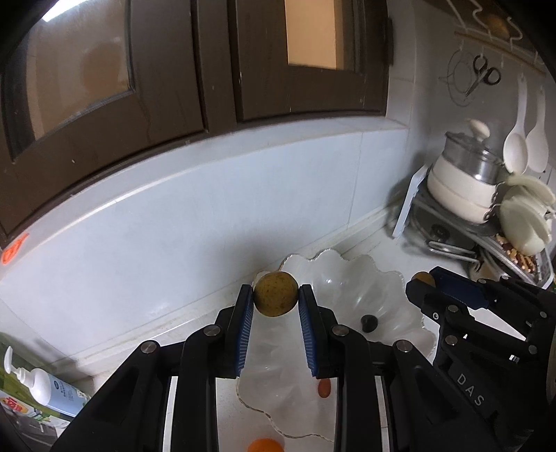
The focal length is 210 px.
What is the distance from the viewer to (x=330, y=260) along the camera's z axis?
1.111 feet

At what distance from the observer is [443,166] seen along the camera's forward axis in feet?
0.994

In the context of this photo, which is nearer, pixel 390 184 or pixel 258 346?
pixel 258 346

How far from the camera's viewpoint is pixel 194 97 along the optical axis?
197 millimetres

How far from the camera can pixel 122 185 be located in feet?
0.563

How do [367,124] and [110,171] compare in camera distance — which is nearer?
[110,171]

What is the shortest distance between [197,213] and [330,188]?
20.2cm

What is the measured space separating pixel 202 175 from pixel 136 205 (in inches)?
2.84

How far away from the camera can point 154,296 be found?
0.787 feet

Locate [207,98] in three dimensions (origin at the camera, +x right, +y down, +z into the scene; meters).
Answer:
(-0.081, -0.163, 0.206)

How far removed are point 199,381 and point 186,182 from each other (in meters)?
0.181

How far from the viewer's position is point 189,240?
230 millimetres

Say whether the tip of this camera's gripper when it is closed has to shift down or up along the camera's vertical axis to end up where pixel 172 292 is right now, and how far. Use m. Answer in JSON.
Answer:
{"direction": "down", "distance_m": 0.040}

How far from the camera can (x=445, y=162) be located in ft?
0.976

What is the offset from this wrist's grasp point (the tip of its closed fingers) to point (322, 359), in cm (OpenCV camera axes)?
(1.7, 1.0, -6.4)

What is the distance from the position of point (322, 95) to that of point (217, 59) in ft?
0.585

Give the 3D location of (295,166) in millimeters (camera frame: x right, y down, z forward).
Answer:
(25, -86, 254)

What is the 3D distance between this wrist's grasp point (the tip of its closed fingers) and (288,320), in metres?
0.208

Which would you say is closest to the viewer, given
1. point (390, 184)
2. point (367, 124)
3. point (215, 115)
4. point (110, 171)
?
point (110, 171)

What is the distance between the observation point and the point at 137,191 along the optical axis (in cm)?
16.6

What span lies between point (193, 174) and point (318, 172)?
0.169 m

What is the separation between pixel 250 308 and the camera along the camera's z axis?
108 mm

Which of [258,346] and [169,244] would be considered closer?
[169,244]

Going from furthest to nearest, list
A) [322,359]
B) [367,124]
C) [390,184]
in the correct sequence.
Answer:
[390,184]
[367,124]
[322,359]

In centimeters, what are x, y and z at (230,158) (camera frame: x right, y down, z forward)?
(-4.6, -7.9, 20.3)

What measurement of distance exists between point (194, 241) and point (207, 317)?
13.5 cm

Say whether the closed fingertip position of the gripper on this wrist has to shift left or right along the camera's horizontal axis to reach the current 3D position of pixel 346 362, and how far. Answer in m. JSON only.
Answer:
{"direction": "right", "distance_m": 0.024}
